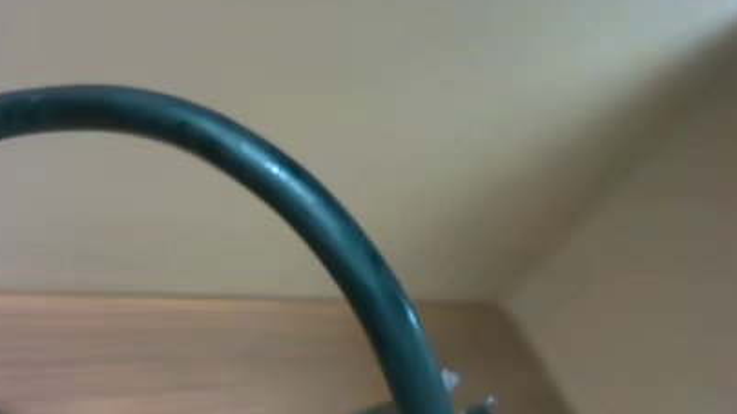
**Question:** Compute the depth of the spot at (x=236, y=300) in camera coordinates.
**Answer:** 837 millimetres

**Question:** As seen in the photo, which lies farther from the camera: the spot at (x=540, y=341) or the spot at (x=68, y=396)?
**Answer:** the spot at (x=540, y=341)

**Question:** Distance between the spot at (x=535, y=309) and the spot at (x=679, y=296) please
**Answer:** 290 millimetres

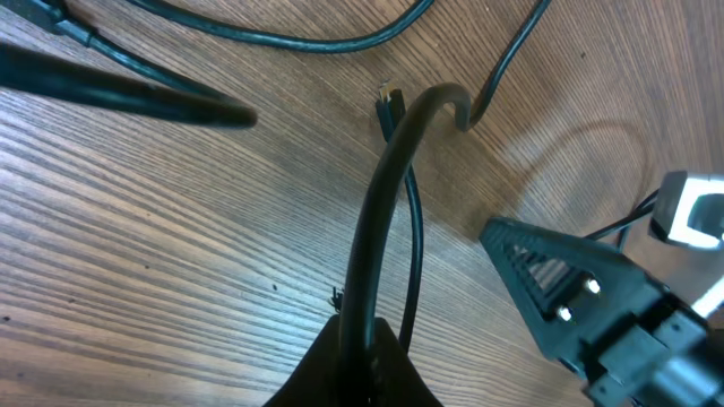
**Question:** Compute the depth of the spot at (x=184, y=193) in camera coordinates.
**Answer:** 179 millimetres

**Question:** As seen in the photo, which lies farther from the camera: the spot at (x=507, y=157) or the spot at (x=242, y=261)?
**Answer:** the spot at (x=507, y=157)

**Question:** Distance between the spot at (x=242, y=261) and the spot at (x=166, y=379) please
**Answer:** 102 millimetres

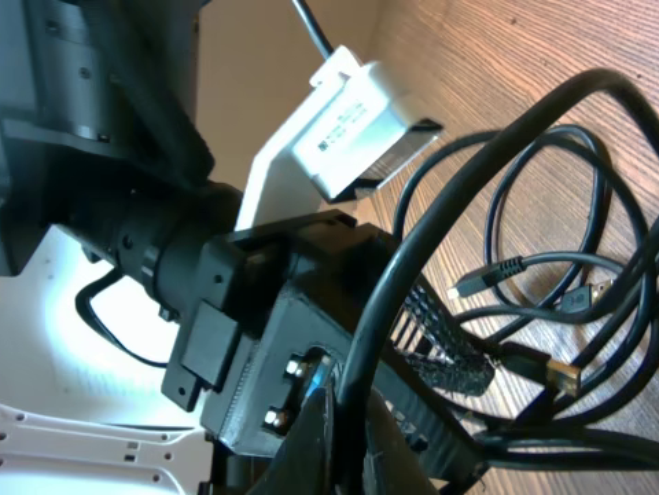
**Question:** Compute the depth of the spot at (x=614, y=160) in camera coordinates.
**Answer:** 221 millimetres

**Question:** As seen in the photo, which lies farther from the camera: the spot at (x=288, y=74) or the spot at (x=656, y=195)?
**Answer:** the spot at (x=288, y=74)

**Question:** Distance between the spot at (x=288, y=74) and the spot at (x=656, y=195) please
**Answer:** 619 millimetres

